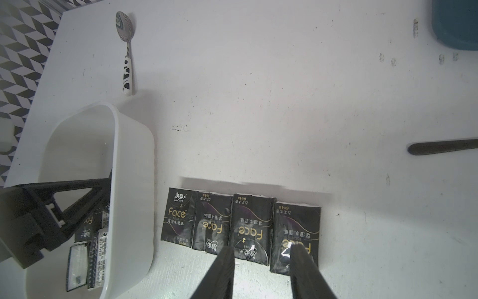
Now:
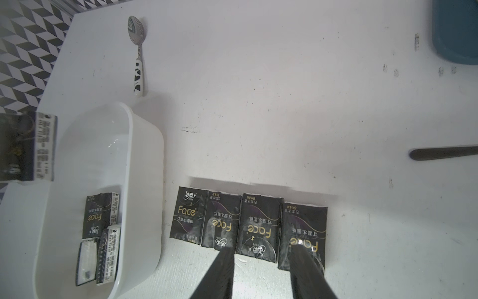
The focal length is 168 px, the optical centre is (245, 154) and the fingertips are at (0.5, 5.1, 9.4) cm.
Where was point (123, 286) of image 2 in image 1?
[113, 289]
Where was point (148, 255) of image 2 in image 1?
[140, 257]
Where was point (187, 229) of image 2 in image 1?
[178, 232]
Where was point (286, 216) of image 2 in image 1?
[278, 216]
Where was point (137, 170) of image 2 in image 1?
[124, 171]
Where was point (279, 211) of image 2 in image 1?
[271, 211]
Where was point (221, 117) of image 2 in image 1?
[211, 115]
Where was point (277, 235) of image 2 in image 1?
[269, 236]
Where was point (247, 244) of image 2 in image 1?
[238, 246]
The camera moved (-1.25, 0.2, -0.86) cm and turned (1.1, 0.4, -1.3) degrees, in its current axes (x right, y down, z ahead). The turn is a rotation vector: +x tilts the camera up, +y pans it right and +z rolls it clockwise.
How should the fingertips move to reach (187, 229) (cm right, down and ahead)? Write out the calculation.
Same point in image 1: (178, 232)
Lens distortion: small
Without the rotation = (178, 232) rotated by (-1.1, -0.4, 1.3) degrees = (174, 235)
Shift in x = 174 - 187 = -13 px
Pixels from centre = 174 - 245 = -71 px
Depth = (focal length × move right - pixels from centre × move ahead) / shift = (168 × (-1.25) - (-71) × (-0.86)) / (-13) = (-210 - 61.06) / (-13) = -271.06 / (-13) = 20.9 cm
Right of the camera ≈ -7.3 cm
Down from the camera ≈ 8.8 cm
Offset = (right, down, depth) - fingertips = (-7.3, 8.8, 20.9) - (0.5, 5.1, 9.4) = (-7.8, 3.7, 11.5) cm
Is that point where the fingertips would close? no
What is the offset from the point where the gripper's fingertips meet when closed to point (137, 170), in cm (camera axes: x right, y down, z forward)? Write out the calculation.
Same point in image 1: (124, 171)
Lens distortion: small
Without the rotation = (124, 171) rotated by (-1.1, -0.4, 1.3) degrees = (122, 172)
Shift in x = 122 - 137 = -15 px
Pixels from centre = 122 - 245 = -123 px
Depth = (focal length × move right - pixels from centre × move ahead) / shift = (168 × (-1.25) - (-123) × (-0.86)) / (-15) = (-210 - 105.78) / (-15) = -315.78 / (-15) = 21.1 cm
Right of the camera ≈ -13.7 cm
Down from the camera ≈ 1.9 cm
Offset = (right, down, depth) - fingertips = (-13.7, 1.9, 21.1) - (0.5, 5.1, 9.4) = (-14.2, -3.2, 11.7) cm
Is that point where the fingertips would close? no
